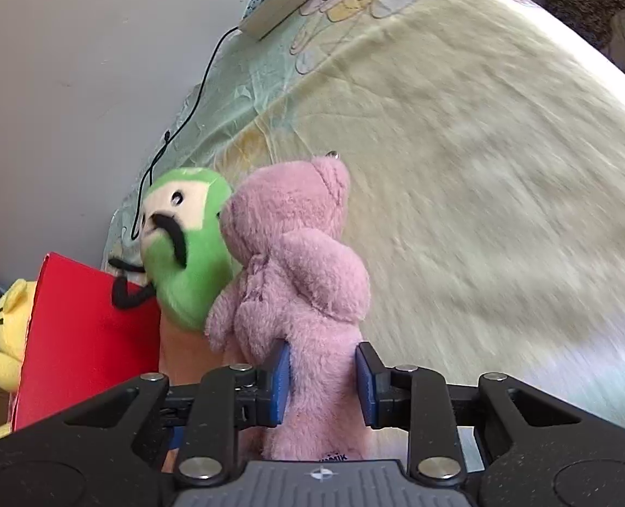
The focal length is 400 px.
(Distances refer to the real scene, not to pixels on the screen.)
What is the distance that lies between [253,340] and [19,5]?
0.685 m

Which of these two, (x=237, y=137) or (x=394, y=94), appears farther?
(x=237, y=137)

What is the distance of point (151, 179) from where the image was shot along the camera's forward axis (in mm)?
623

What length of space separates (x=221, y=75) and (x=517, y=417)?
57.0 cm

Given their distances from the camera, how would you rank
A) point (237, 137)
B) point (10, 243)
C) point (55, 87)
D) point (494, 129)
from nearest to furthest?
1. point (494, 129)
2. point (237, 137)
3. point (55, 87)
4. point (10, 243)

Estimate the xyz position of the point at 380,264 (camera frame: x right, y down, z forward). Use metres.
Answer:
(0.031, 0.005, 0.186)

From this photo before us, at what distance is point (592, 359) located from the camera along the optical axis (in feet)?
0.330

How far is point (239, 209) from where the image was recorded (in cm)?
17.5

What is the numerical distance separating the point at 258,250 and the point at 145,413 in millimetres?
100

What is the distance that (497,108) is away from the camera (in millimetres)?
160

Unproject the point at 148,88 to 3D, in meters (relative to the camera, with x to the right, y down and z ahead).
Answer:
(-0.284, -0.283, 0.620)

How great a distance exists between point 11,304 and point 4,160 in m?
0.589

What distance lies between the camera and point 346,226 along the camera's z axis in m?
0.214

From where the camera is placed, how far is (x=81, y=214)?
808 mm

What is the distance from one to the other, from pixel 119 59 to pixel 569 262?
0.687m

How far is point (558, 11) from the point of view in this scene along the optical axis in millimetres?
557

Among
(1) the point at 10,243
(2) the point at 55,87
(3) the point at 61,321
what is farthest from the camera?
(1) the point at 10,243

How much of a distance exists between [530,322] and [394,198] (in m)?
0.093

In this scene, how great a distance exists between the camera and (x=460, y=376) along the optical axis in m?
0.136

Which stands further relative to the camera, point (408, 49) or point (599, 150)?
point (408, 49)

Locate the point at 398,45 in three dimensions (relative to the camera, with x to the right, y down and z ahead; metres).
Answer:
(0.054, -0.133, 0.233)

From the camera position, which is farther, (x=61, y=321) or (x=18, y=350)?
(x=61, y=321)

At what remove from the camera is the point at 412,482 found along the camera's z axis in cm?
5.4
